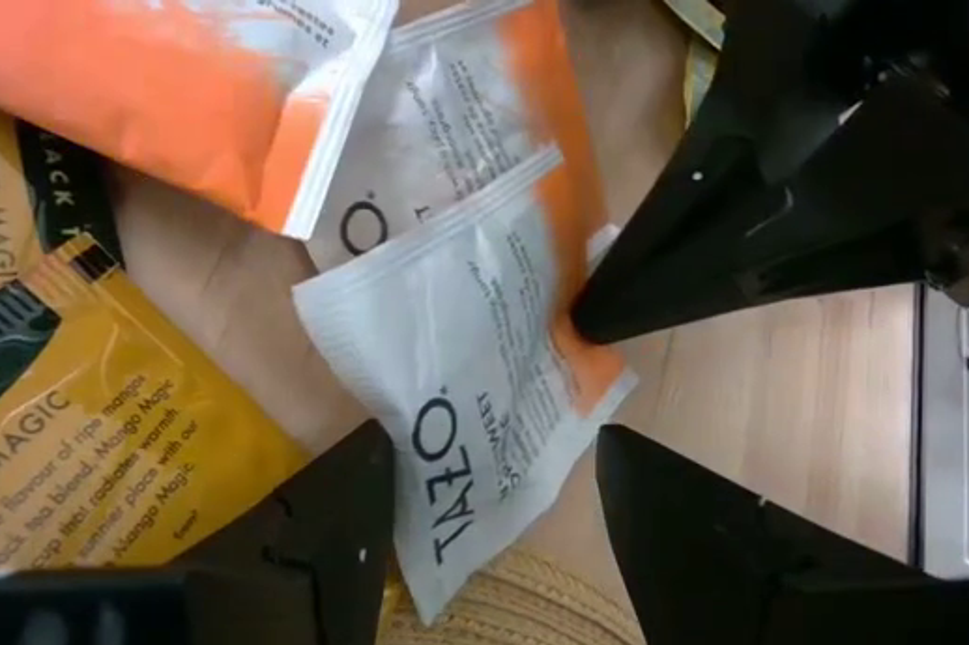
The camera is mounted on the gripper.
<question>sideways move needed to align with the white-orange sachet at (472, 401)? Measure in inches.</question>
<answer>0.2 inches left</answer>
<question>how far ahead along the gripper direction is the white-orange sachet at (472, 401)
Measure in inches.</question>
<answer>around 0.3 inches</answer>
